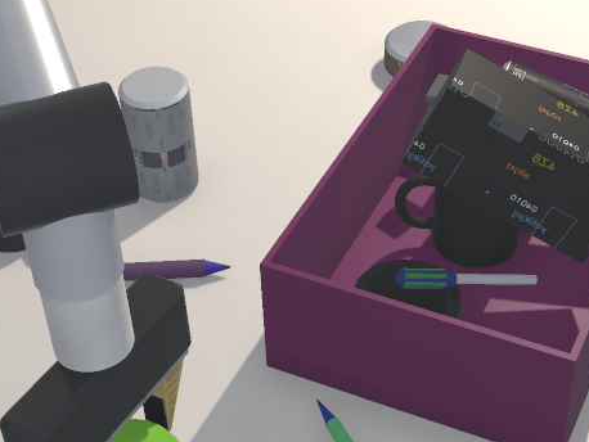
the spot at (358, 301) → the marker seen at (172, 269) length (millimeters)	240
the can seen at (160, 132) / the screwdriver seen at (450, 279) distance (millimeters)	315
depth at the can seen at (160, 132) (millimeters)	1229
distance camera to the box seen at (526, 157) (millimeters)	1067
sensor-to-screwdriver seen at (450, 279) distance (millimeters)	1106
